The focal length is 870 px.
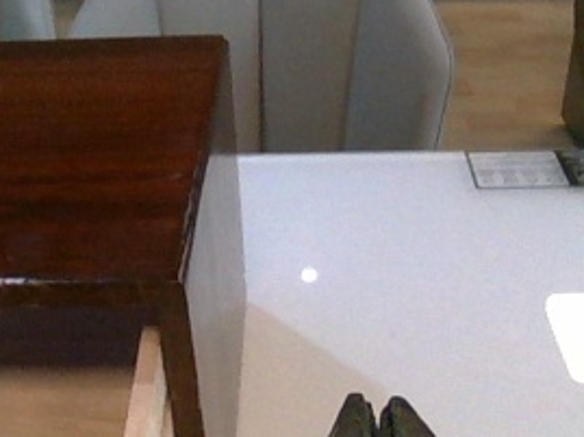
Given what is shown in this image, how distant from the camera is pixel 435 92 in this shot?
1101 millimetres

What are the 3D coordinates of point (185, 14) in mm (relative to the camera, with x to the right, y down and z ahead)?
(-147, -282, 1201)

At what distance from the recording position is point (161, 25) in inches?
47.20

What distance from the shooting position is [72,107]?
0.485 metres

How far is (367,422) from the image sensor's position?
9.2 cm

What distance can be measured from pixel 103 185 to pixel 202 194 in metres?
0.047

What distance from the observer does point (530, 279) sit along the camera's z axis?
0.725 m

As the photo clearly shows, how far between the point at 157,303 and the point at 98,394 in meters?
0.083

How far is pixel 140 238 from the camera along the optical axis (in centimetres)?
37.0

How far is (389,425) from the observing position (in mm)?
93

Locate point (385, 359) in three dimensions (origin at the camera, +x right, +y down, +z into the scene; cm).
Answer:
(7.0, 10.6, 64.4)

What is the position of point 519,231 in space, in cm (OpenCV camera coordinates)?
(20.7, 1.2, 78.2)

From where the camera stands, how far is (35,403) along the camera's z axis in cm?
40.3

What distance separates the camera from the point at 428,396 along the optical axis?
0.612m
